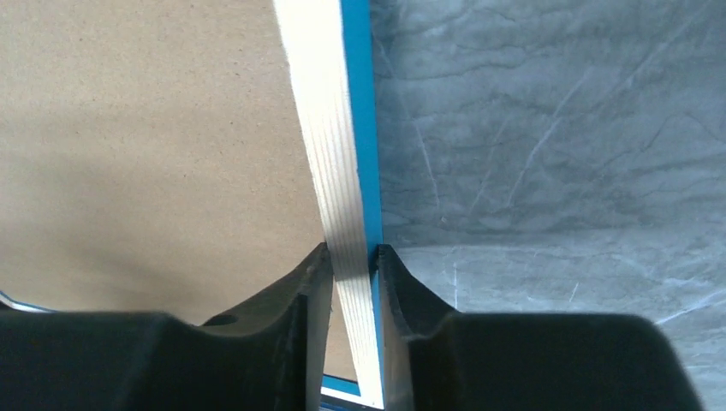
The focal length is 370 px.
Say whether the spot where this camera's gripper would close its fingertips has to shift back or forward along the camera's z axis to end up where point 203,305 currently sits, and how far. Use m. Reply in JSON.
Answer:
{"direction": "forward", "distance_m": 0.089}

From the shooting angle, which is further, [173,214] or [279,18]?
[173,214]

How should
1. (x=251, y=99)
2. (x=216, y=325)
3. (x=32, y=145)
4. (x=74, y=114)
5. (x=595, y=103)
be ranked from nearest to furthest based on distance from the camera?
1. (x=216, y=325)
2. (x=595, y=103)
3. (x=251, y=99)
4. (x=74, y=114)
5. (x=32, y=145)

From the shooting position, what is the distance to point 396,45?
0.317 ft

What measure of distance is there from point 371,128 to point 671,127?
0.078 meters

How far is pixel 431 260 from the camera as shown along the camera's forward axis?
155 millimetres

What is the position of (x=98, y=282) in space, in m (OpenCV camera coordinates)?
(-0.190, 0.055, 0.257)

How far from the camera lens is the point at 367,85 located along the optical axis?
102 mm

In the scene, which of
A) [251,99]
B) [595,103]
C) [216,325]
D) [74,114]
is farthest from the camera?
[74,114]

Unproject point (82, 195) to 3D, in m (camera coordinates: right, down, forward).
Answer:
(-0.141, -0.004, 0.181)

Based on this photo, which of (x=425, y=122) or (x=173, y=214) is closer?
(x=425, y=122)

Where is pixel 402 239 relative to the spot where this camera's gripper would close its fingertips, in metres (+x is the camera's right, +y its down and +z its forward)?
(0.019, -0.004, 0.001)

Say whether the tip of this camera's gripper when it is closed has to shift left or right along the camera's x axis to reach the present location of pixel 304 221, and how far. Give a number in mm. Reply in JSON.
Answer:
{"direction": "left", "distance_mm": 21}

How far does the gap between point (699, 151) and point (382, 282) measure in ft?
0.300

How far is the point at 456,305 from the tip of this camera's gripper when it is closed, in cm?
6.0

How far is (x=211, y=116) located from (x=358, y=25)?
0.203 ft

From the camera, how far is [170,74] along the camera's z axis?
0.115 meters

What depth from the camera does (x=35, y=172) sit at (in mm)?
177

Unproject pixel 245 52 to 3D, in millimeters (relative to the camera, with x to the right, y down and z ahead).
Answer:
(-35, -42, 103)

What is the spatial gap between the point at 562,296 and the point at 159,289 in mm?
232

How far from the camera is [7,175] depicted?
0.185 meters

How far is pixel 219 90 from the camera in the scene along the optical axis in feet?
0.377

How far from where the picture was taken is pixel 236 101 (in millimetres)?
116

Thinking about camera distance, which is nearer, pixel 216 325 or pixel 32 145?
pixel 216 325

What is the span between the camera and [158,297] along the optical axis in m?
0.247

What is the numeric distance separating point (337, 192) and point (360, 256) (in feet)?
0.099

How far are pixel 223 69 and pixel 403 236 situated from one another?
3.43 inches
